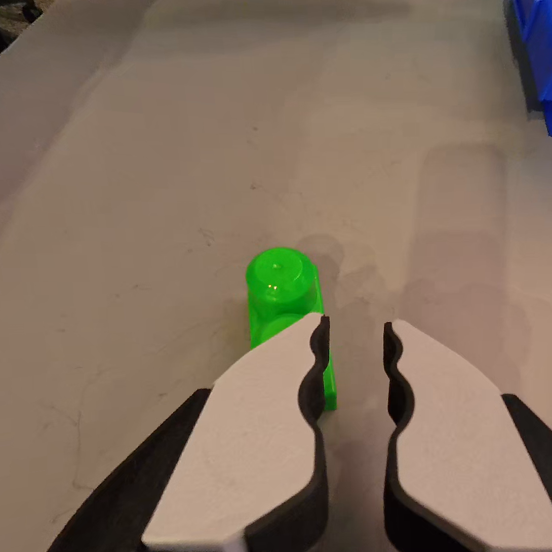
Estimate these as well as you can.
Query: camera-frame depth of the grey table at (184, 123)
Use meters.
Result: I'd say 0.291 m.
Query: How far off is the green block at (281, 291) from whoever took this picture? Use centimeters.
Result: Maybe 16.0 cm.
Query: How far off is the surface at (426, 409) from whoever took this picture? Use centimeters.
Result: Roughly 8.1 cm.
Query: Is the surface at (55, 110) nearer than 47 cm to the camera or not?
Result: yes
